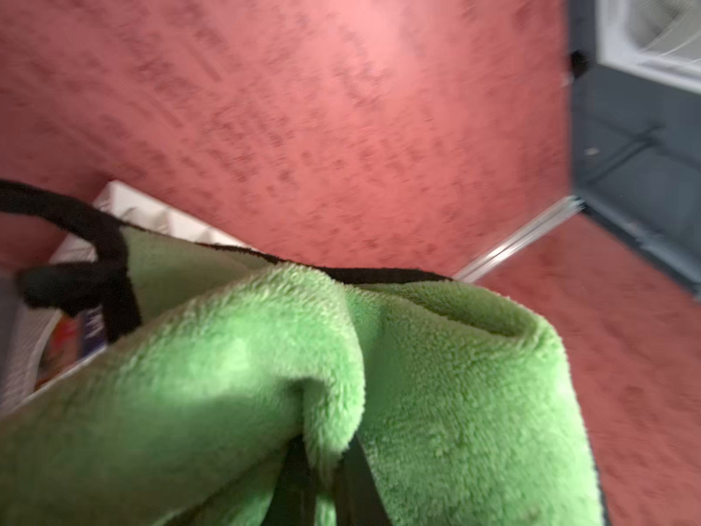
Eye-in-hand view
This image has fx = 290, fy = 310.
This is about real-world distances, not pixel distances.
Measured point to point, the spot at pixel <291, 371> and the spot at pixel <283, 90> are 453 millimeters apart.
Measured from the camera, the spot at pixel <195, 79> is 385 millimeters away.
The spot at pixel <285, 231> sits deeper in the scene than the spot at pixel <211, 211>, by 87 millimeters.
